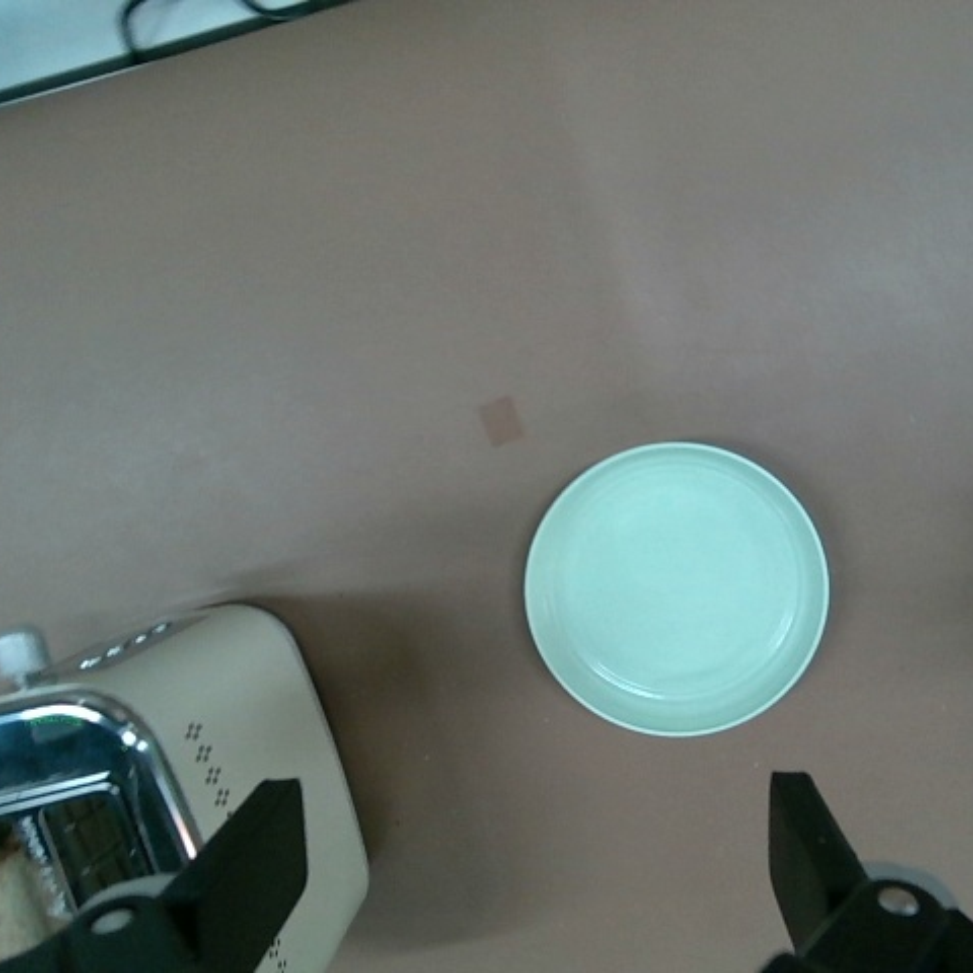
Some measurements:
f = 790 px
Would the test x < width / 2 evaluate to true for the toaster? yes
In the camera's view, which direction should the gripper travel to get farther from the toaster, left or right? right
